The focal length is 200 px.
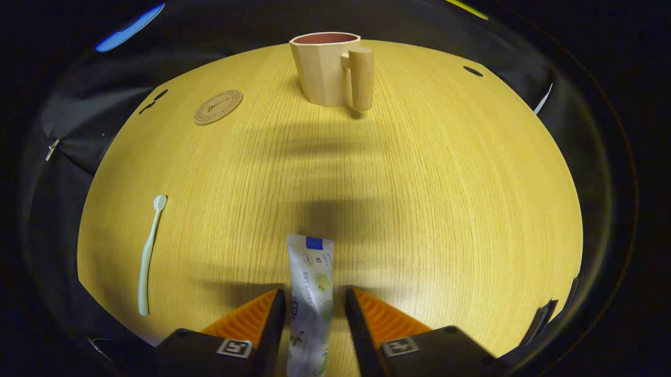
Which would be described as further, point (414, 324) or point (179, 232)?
point (179, 232)

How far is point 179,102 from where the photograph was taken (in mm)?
299

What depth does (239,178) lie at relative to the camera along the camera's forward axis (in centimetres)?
18.9

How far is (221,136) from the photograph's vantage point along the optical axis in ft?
0.733

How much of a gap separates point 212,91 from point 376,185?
1.207ft

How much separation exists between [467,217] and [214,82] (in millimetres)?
505

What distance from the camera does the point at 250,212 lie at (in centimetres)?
17.1

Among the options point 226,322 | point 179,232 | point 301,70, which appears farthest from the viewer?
point 301,70

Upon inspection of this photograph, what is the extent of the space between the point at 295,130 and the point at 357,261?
16.9 cm

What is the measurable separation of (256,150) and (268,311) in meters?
0.181

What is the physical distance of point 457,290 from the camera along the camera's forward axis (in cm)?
12.8

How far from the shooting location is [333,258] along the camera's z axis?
0.146 metres

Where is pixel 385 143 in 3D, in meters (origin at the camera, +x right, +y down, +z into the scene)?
(0.053, -0.054, 0.200)

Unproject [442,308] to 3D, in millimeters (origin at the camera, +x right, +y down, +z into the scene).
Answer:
(96, 111, 122)

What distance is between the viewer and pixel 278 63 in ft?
1.035

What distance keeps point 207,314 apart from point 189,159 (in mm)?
218

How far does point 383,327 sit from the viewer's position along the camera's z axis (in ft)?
0.262

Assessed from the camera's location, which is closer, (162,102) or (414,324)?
(414,324)

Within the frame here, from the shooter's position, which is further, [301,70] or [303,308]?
[301,70]

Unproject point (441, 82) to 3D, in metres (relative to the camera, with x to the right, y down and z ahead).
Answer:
(0.193, -0.214, 0.266)

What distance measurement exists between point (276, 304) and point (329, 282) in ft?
0.139

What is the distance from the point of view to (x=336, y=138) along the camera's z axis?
0.206m

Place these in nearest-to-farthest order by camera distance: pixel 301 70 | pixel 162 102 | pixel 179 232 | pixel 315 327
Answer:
pixel 315 327, pixel 179 232, pixel 301 70, pixel 162 102
